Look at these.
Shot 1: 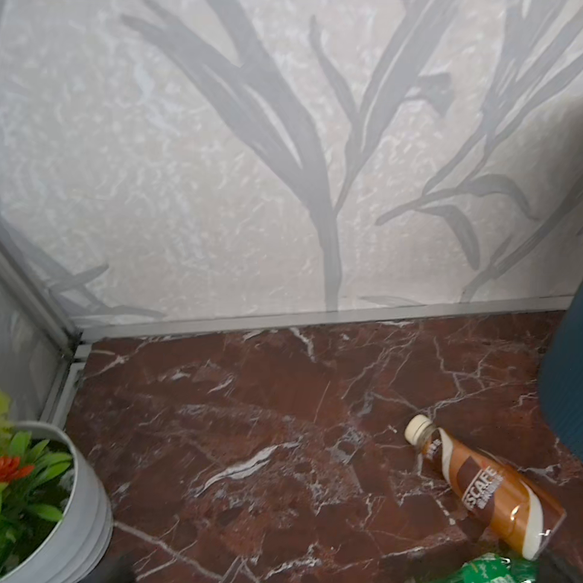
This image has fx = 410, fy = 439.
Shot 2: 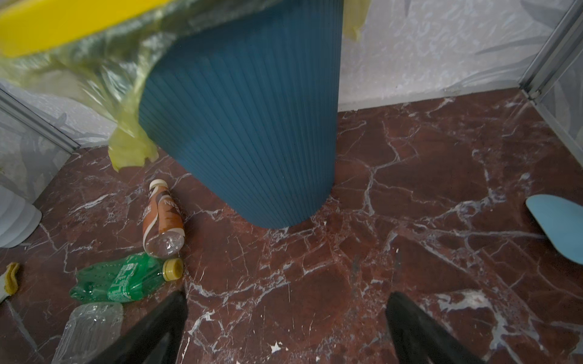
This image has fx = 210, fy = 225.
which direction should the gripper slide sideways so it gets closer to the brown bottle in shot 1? right
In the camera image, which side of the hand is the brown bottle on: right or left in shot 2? left
